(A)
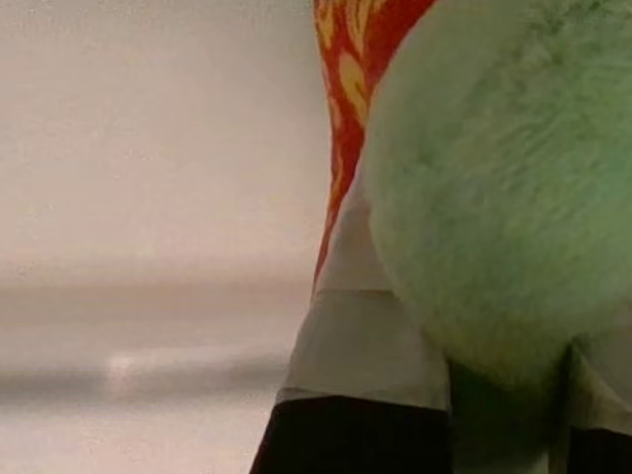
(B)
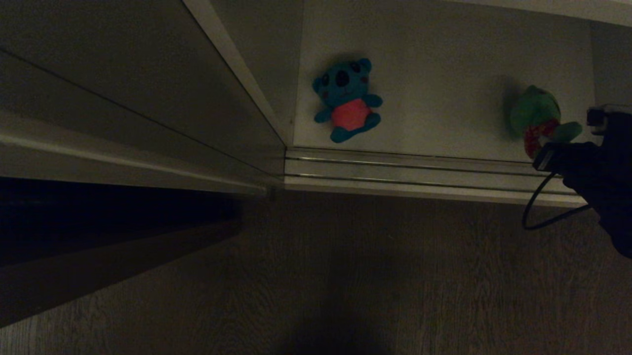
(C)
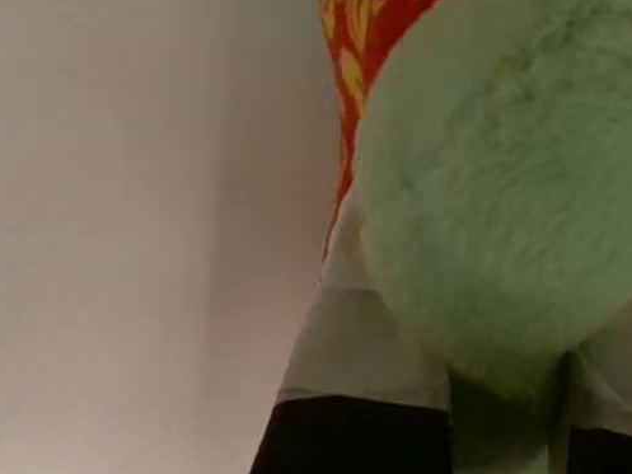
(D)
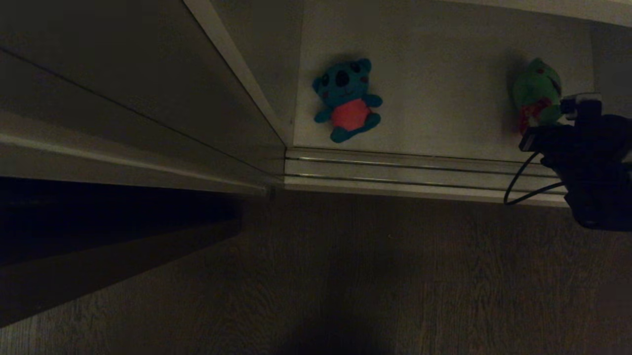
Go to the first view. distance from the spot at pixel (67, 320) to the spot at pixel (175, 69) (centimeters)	7
